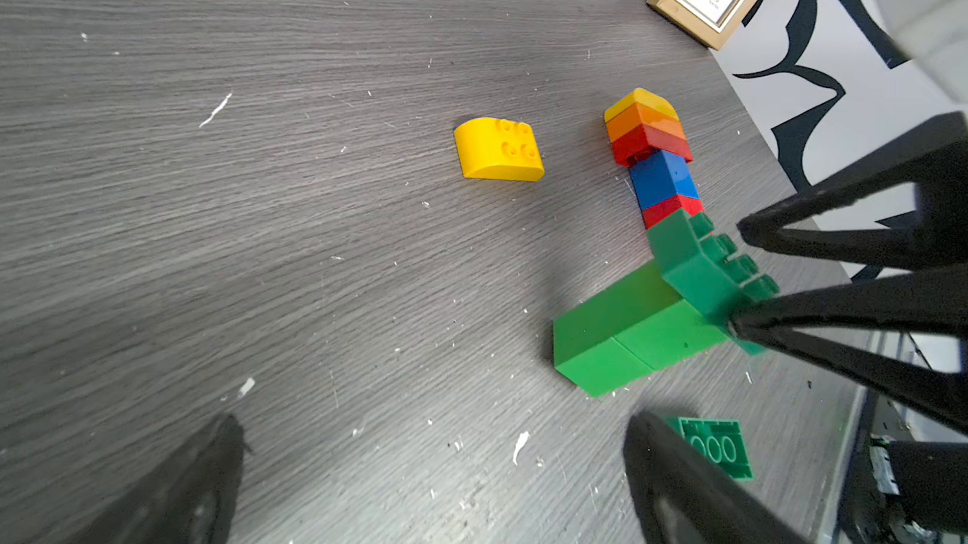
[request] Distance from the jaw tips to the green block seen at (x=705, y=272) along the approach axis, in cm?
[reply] roughly 7.4 cm
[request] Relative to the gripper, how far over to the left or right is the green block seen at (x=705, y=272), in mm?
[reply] 114 mm to the right
